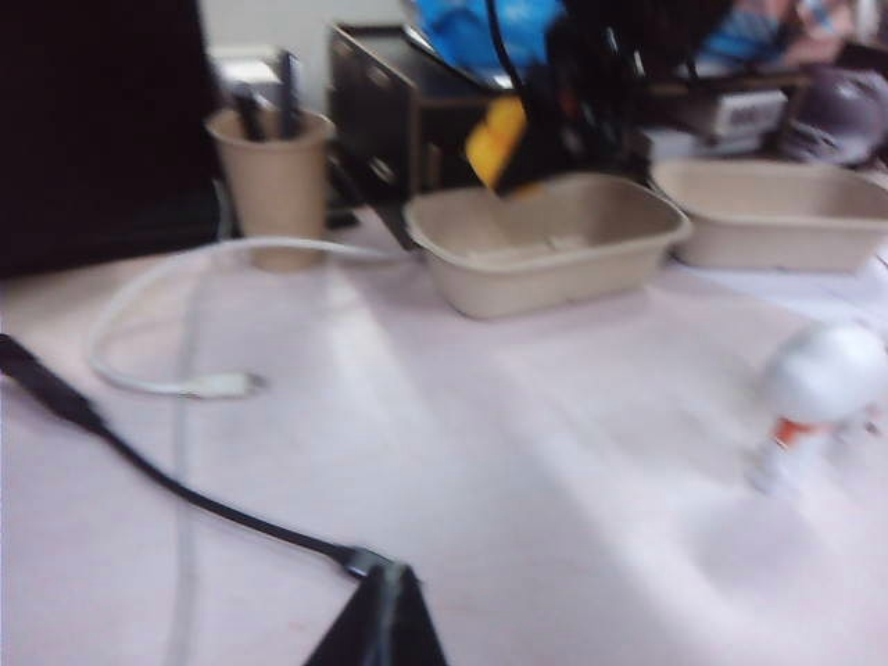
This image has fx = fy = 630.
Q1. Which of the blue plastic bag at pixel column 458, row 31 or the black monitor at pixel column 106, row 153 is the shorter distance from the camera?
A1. The black monitor.

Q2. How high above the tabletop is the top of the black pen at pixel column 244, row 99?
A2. 124 mm.

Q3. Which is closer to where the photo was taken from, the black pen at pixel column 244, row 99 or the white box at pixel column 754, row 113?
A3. The black pen.

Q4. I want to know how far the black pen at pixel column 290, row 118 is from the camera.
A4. 417 mm.

